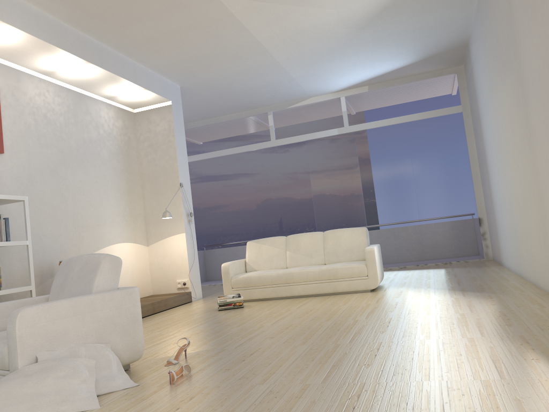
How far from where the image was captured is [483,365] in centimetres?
254

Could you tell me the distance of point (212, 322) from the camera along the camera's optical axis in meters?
5.16

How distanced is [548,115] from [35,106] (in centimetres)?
554

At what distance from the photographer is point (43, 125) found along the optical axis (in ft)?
19.5

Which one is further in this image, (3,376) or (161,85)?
(161,85)

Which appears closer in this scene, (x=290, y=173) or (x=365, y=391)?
(x=365, y=391)

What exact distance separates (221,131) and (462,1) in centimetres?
633

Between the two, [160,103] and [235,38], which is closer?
[235,38]

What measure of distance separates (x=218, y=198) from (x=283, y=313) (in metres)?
9.49

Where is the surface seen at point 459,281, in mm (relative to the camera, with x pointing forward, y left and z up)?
(6054, -2352, -966)

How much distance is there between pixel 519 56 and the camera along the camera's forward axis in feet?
14.1

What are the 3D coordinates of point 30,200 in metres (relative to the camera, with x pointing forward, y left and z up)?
(5.59, 2.87, 0.06)

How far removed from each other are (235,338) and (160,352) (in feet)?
2.08

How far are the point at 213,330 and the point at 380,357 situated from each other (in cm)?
213

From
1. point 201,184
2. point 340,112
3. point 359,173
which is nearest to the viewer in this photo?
point 359,173

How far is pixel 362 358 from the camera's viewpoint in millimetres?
2958

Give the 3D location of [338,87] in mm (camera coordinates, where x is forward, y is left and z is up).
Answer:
(9148, -1222, 2285)

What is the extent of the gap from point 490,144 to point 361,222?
306 cm

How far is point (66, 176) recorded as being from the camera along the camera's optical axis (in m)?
6.21

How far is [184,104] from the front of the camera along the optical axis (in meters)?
9.07

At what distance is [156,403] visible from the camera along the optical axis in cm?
256

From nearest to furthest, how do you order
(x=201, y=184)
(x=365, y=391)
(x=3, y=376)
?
(x=365, y=391) → (x=3, y=376) → (x=201, y=184)

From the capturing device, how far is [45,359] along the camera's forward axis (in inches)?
111
